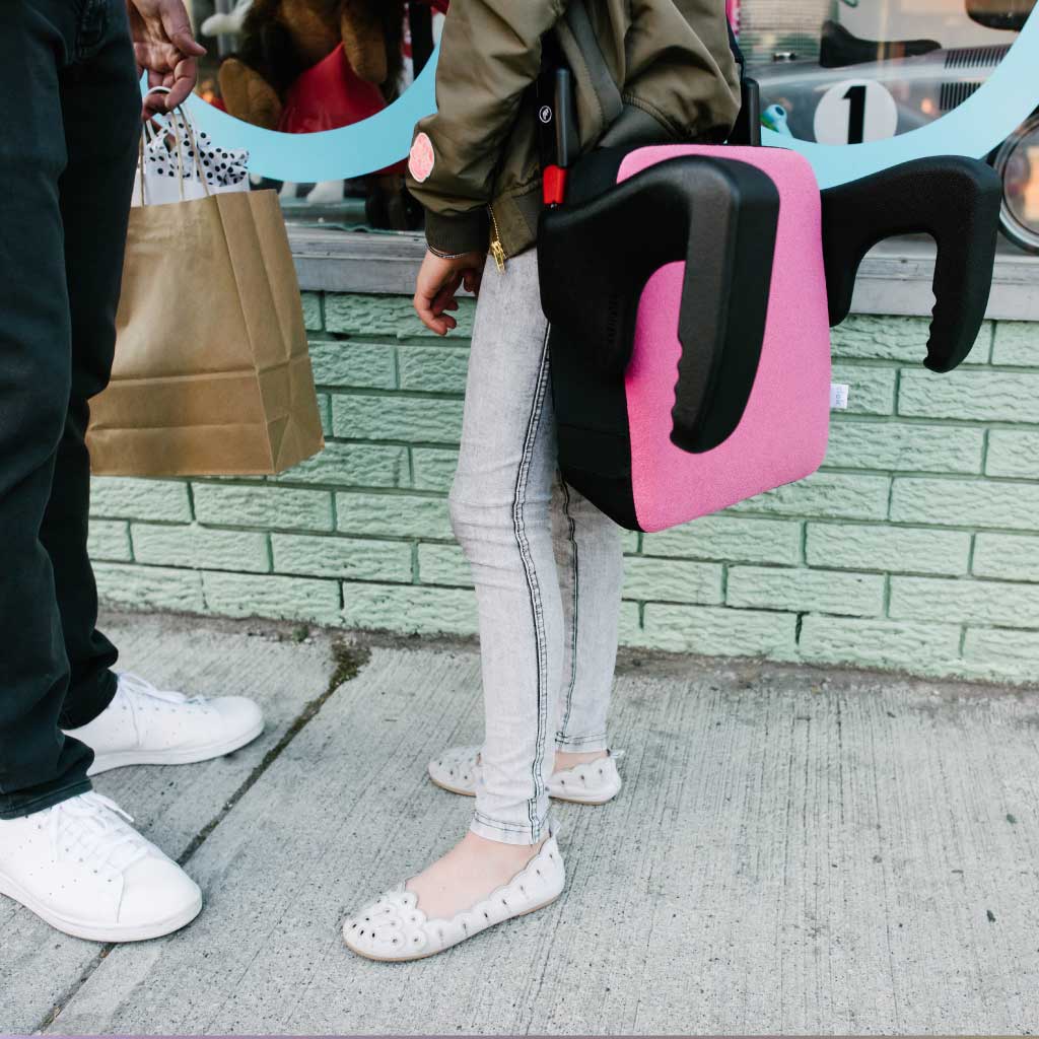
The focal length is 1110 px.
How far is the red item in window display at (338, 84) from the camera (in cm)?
268.8
